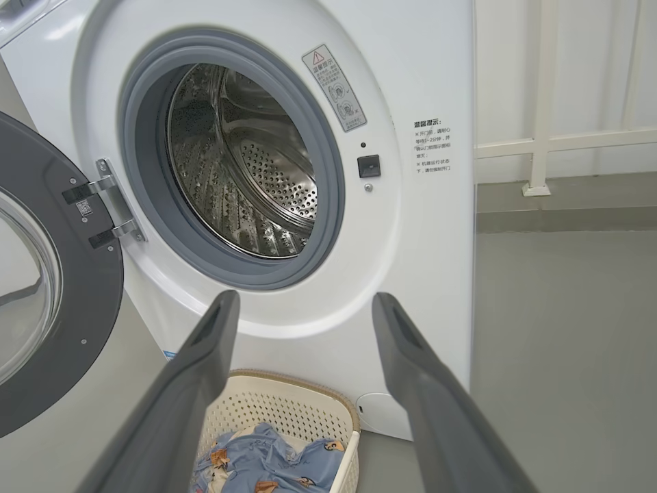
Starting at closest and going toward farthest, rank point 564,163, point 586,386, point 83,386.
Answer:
point 586,386, point 83,386, point 564,163

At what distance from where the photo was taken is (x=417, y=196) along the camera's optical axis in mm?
328

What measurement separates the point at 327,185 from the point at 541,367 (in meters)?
0.541

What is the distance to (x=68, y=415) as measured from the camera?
70.8 centimetres

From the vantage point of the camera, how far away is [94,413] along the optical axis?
2.307ft

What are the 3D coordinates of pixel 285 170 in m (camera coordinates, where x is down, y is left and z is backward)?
(-0.161, 0.095, -0.716)

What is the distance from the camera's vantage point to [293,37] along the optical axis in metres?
0.303

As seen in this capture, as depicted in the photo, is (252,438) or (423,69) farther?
(252,438)

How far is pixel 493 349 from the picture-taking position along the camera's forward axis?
682 mm

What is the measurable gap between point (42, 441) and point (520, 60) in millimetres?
1490

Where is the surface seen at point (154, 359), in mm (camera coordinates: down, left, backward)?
(293, 451, -826)

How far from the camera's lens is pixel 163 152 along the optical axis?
48.5 centimetres

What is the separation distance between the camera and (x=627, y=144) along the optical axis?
90.5 cm

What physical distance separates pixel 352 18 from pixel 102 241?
1.449ft

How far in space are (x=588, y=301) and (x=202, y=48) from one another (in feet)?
2.823

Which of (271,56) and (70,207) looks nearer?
(271,56)

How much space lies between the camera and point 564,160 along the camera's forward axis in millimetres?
1090

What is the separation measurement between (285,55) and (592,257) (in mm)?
915

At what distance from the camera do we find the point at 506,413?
0.564 m

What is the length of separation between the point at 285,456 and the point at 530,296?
629 millimetres

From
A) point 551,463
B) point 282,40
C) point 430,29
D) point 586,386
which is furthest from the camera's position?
point 586,386

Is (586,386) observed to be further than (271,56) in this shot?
Yes

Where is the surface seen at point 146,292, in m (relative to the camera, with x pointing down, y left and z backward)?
(0.084, 0.326, -0.573)
